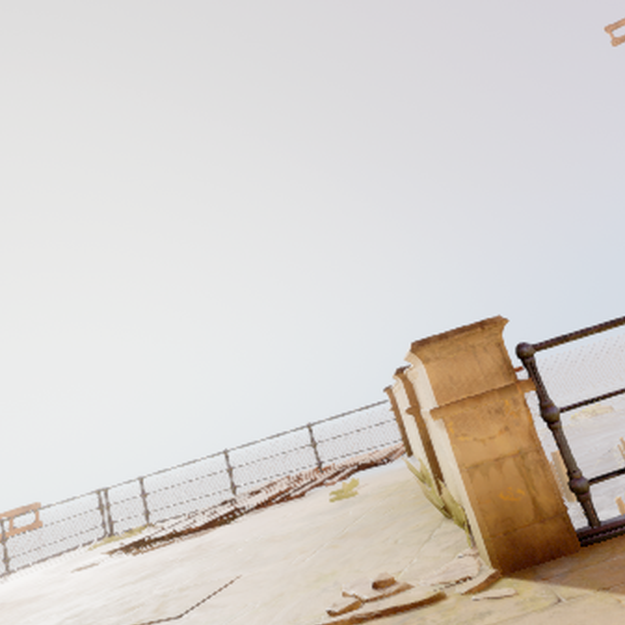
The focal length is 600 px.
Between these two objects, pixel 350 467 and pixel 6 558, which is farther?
pixel 6 558

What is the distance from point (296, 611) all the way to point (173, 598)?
182 cm

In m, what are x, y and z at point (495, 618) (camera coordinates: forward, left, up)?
(2.67, -0.76, -1.21)

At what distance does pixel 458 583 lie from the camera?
325 centimetres

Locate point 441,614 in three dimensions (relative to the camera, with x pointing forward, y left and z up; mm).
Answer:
(2908, -584, -1303)

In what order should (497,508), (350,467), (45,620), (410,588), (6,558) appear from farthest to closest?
1. (6,558)
2. (350,467)
3. (45,620)
4. (410,588)
5. (497,508)

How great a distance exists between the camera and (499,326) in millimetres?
3266

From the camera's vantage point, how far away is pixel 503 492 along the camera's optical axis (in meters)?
3.20

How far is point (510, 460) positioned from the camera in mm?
3215

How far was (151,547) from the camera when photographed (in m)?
9.03

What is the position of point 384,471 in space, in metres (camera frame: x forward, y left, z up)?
(9.64, -1.12, -2.31)

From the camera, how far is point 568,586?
274 cm

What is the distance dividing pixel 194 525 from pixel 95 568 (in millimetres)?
1402

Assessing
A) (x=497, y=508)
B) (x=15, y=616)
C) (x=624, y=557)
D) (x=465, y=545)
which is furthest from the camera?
(x=15, y=616)

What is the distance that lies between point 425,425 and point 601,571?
2825mm

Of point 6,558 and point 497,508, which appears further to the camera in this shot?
point 6,558

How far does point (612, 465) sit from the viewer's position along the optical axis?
4446 cm

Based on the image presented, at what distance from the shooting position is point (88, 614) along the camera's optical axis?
225 inches

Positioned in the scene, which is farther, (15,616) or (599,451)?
(599,451)

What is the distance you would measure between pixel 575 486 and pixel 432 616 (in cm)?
100

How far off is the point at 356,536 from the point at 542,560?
2.40m

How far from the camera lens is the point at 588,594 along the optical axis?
260cm

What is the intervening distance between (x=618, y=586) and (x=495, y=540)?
2.22 feet
